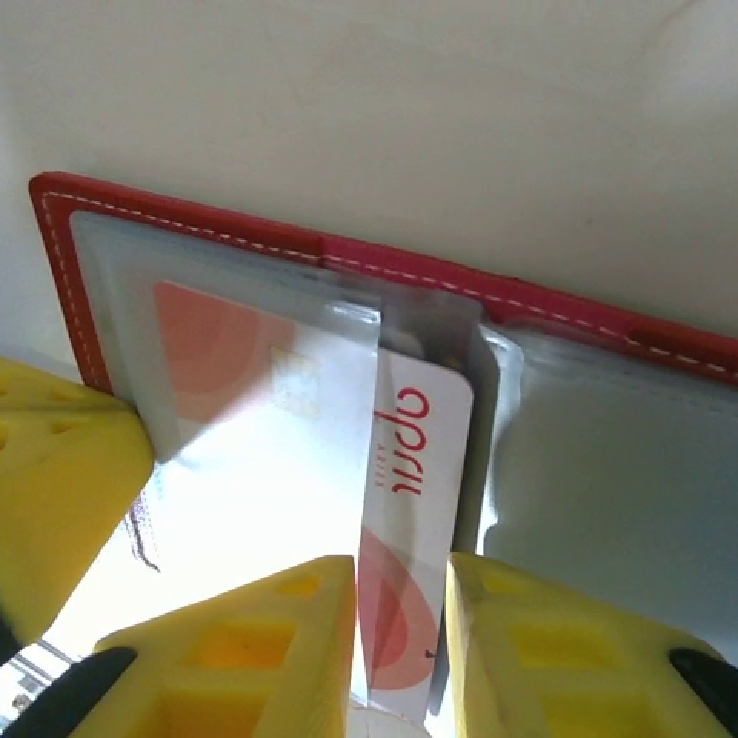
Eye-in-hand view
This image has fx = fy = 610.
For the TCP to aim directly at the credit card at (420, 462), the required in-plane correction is 0.3 cm to the right and 1.8 cm up.
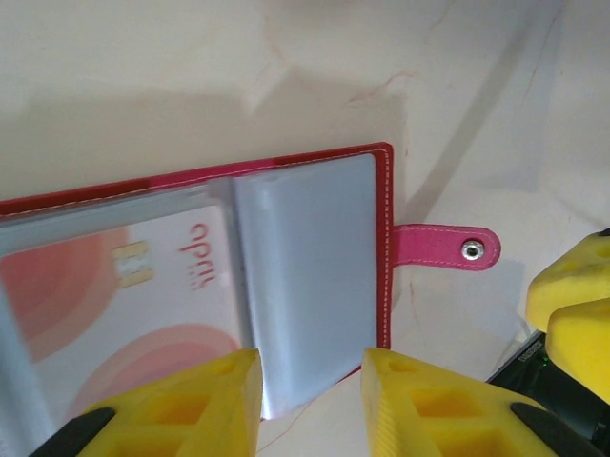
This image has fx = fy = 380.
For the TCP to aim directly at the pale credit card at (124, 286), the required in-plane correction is 4.9 cm to the left and 1.6 cm up.
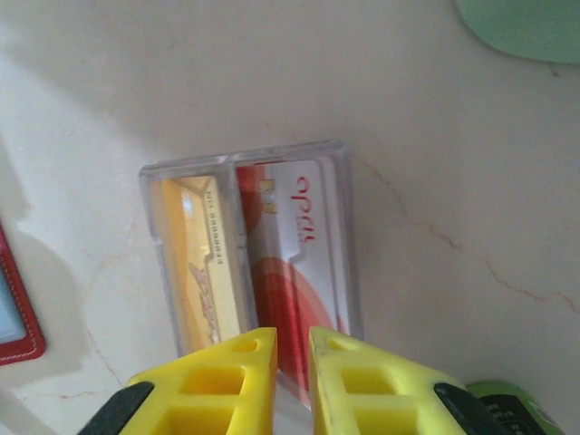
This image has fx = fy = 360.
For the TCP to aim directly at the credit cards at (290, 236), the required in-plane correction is 0.1 cm to the left and 1.6 cm up.
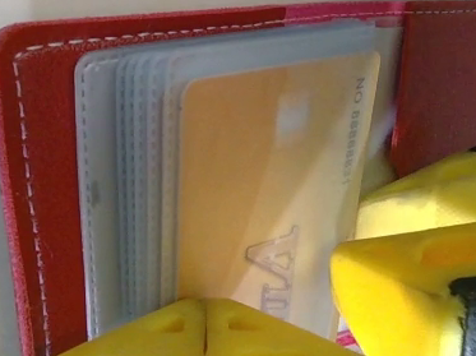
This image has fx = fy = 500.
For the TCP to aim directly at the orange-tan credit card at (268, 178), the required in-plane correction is 1.1 cm to the right and 2.5 cm up.
